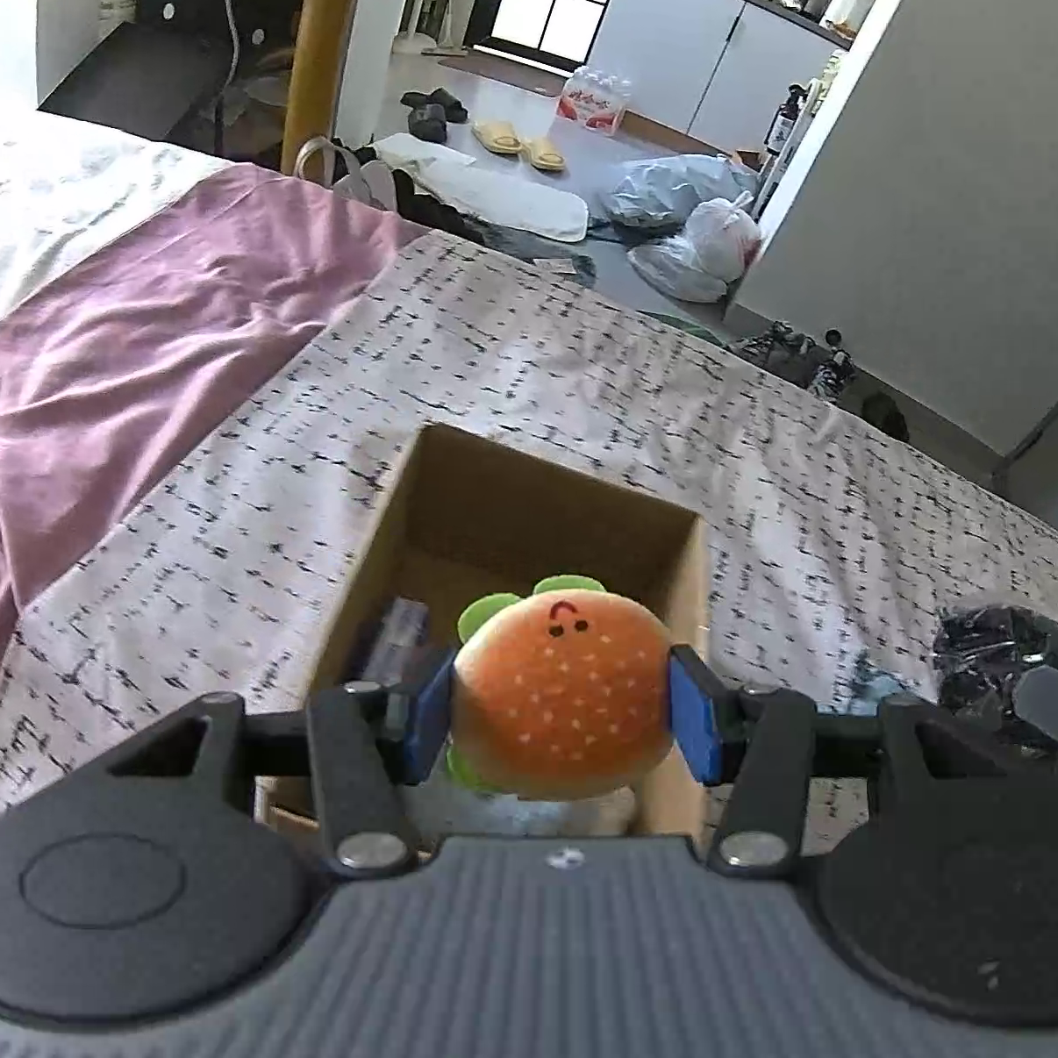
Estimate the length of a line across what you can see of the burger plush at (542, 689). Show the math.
True size ~ 4.3 cm
Edges: (453, 689), (668, 689)
Size in pixels = 668 - 453 = 215 px
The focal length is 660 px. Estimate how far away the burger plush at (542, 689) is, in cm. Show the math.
Depth = focal length * true size / size in pixels = 660 * 4.3 / 215 = 13.2 cm
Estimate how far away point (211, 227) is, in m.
0.51
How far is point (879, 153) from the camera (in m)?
1.13
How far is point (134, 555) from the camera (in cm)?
30.8
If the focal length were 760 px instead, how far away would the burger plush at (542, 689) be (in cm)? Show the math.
Depth = focal length * true size / size in pixels = 760 * 4.3 / 215 = 15.2 cm
